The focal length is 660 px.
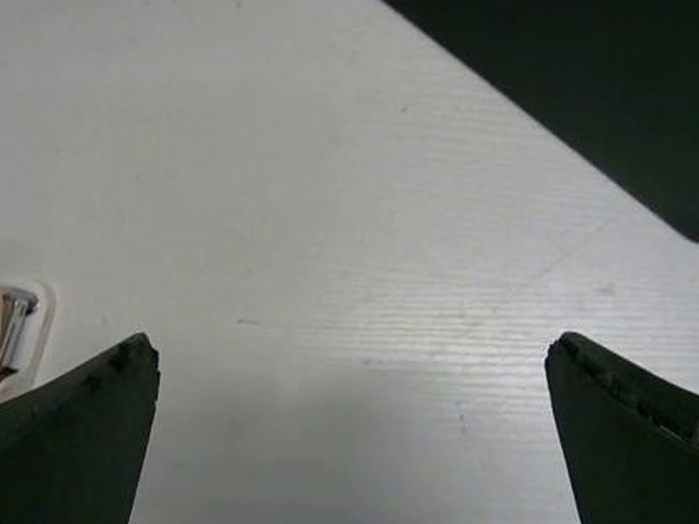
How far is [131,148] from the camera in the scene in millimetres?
290

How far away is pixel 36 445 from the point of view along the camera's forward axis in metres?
0.093

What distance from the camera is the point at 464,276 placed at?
0.274 m

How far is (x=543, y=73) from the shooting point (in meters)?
0.287

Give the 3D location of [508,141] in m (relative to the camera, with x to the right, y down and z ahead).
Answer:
(0.068, -0.052, 0.283)

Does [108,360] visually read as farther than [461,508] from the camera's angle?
No

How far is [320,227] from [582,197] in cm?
11.2

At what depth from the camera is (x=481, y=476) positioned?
261mm

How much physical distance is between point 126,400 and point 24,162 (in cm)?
20.4

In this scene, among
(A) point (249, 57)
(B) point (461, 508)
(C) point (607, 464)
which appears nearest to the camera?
(C) point (607, 464)

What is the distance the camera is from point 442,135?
0.284m

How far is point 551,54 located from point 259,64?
13.0cm

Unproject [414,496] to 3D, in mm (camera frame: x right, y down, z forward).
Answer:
(25, 92, 261)

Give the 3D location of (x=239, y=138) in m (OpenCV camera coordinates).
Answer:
(-0.048, -0.054, 0.288)

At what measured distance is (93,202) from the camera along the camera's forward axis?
287 millimetres

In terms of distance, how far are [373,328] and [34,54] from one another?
19.9cm

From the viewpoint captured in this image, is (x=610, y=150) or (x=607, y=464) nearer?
(x=607, y=464)

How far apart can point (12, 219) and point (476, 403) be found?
21.2 centimetres

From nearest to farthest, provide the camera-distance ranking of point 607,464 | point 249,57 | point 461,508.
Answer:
point 607,464 → point 461,508 → point 249,57

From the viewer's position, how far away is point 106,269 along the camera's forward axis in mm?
282

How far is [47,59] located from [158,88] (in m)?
0.055

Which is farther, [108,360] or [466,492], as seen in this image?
[466,492]

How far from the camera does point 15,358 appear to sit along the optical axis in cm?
26.8
